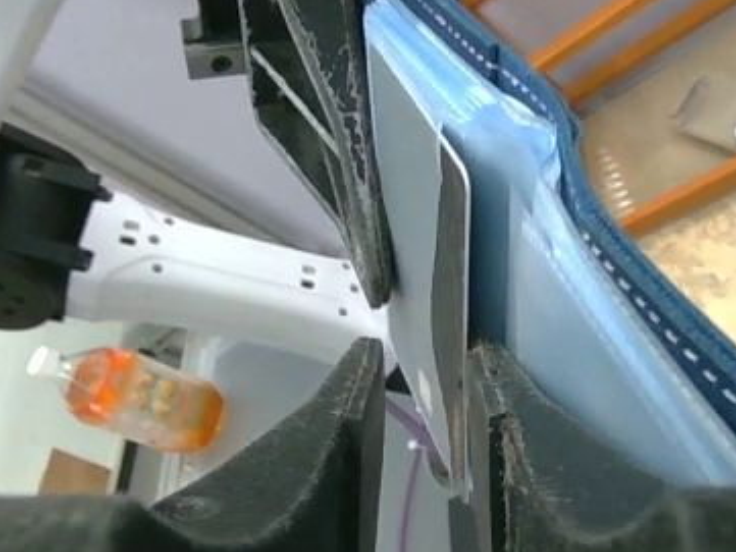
Relative to the camera, is the spot at pixel (323, 518) farther off than the spot at pixel (537, 328)? (Y/N)
N.
Relative to the camera, is the spot at pixel (115, 198) farther off than the spot at pixel (251, 51)? (Y/N)
Y.
Relative to the camera, is the spot at pixel (626, 92) farther off than the spot at pixel (549, 351)? (Y/N)
Y.
If I'm looking through this camera, how far away is the spot at pixel (673, 51)? Report lengths in inches. No need to be exact.
25
Find the real distance, not the image one, between the spot at pixel (537, 328) and the spot at pixel (115, 198). Report lengths in inches. No need to be exact.
15
From the spot at pixel (626, 92), how far is the spot at pixel (323, 518)? Report lengths in inches. No need to be exact.
26
